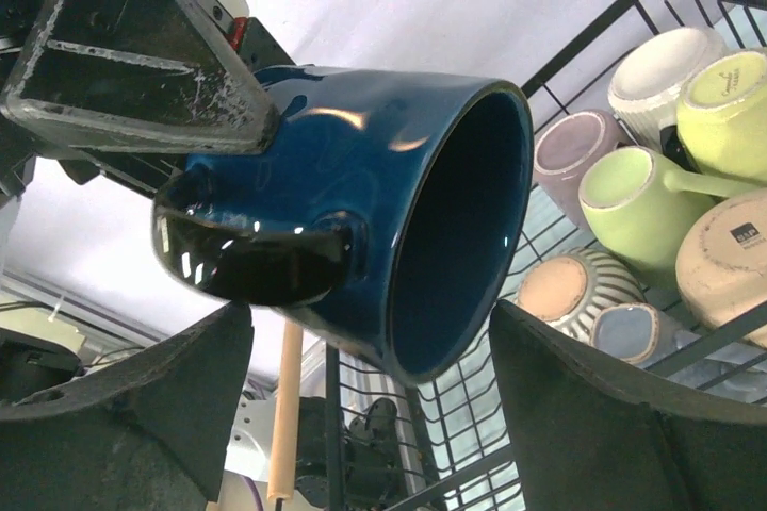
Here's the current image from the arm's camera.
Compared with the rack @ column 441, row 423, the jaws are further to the left in the image.
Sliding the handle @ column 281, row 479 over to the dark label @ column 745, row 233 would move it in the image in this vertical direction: up.
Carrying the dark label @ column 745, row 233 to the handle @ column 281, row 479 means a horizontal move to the left in the frame.
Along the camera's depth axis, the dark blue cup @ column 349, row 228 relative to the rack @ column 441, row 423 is closer.
